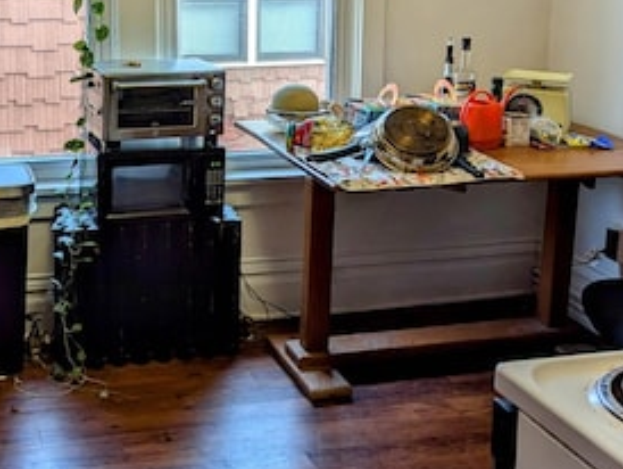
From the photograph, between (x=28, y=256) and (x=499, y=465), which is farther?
(x=28, y=256)

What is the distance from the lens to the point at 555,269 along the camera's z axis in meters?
3.65

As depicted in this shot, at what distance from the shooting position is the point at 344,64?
12.1 ft

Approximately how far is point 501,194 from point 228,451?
1.73 meters

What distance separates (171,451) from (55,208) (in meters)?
1.01

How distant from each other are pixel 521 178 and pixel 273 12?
1181 millimetres

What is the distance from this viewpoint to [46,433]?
285cm

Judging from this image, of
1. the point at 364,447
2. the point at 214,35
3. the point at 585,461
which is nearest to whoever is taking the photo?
the point at 585,461

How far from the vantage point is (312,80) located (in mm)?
3700

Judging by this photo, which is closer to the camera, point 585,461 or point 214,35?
point 585,461

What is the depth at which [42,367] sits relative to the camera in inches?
128

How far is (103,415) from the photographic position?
2974 millimetres

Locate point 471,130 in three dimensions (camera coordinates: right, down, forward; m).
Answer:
(0.51, -0.34, 3.23)

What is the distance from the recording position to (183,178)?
3241 mm

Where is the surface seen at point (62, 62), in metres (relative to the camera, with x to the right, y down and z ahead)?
(-0.88, -0.60, 3.30)

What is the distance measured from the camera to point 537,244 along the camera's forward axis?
164 inches

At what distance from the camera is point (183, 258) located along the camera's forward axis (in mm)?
3256

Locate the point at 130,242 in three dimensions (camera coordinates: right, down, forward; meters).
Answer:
(-0.60, 0.03, 3.16)

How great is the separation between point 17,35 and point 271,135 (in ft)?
3.12

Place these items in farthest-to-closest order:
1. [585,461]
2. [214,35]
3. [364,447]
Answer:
[214,35]
[364,447]
[585,461]

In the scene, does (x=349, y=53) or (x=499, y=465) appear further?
(x=349, y=53)

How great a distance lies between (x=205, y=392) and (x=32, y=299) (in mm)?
745

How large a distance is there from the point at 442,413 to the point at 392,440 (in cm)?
26
